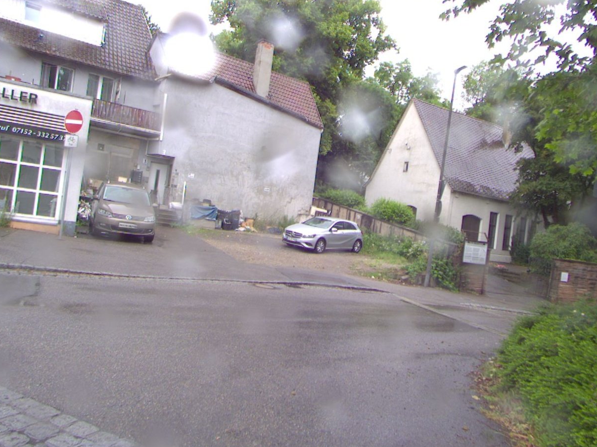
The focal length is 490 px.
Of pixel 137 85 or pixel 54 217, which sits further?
pixel 137 85

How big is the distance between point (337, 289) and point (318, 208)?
17406 mm

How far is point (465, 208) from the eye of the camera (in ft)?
100

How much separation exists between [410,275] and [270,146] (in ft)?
40.7

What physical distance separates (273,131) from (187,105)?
4.88 m

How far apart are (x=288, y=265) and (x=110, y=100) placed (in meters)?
14.2

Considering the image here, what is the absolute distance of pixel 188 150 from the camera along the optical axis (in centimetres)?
2530

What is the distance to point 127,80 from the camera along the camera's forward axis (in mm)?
24630

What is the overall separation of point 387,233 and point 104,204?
13.0 metres

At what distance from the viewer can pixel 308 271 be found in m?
16.0

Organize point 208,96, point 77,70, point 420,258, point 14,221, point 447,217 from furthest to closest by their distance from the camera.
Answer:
1. point 447,217
2. point 208,96
3. point 77,70
4. point 420,258
5. point 14,221

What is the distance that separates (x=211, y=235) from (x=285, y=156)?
27.9 feet

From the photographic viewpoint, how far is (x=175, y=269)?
453 inches

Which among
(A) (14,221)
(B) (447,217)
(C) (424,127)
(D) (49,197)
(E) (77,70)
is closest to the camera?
(A) (14,221)

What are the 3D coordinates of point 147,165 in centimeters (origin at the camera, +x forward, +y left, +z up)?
(2554, 780, 289)

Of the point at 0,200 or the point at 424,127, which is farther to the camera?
the point at 424,127

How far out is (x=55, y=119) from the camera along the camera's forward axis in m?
14.4

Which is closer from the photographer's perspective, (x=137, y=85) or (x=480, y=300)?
(x=480, y=300)

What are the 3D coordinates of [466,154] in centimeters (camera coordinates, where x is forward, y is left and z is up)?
(3335, -1163, 457)

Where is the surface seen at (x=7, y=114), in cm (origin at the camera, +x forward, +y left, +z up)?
(1397, 818, 296)

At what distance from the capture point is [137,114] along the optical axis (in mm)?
23907

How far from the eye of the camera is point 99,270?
9.53 m

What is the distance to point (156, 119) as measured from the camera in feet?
80.2
